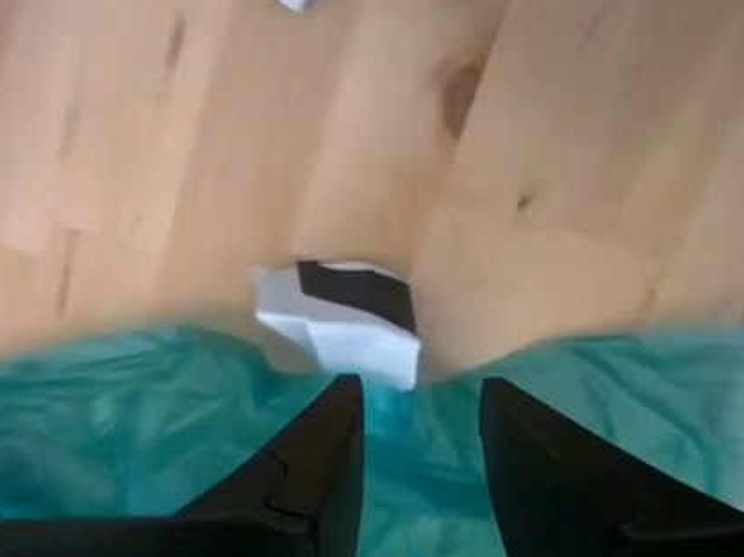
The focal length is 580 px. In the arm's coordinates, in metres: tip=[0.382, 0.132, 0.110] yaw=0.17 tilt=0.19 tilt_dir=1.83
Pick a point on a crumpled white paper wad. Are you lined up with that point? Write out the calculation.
Crumpled white paper wad: at (341, 318)
Where the gripper would land: (416, 329)
Gap right in the image ≈ -0.023 m
Gap up in the image ≈ 0.004 m
Image right, in the arm's axes = (cos(yaw), sin(yaw)) = (cos(0.17), sin(0.17)) = (0.986, 0.169)
Image up, in the arm's axes = (-sin(yaw), cos(yaw)) = (-0.169, 0.986)
Move = gap right * image right + gap up * image up = -0.023 * (0.986, 0.169) + 0.004 * (-0.169, 0.986) = (-0.023, 0.000) m
New position = tip + move = (0.382, 0.132) + (-0.023, 0.000) = (0.359, 0.132) m
Distance to move = sqrt((-0.023)^2 + 0.000^2) = 0.023 m
Lined up (within 0.02 m)? 0.023 >= 0.02, so no
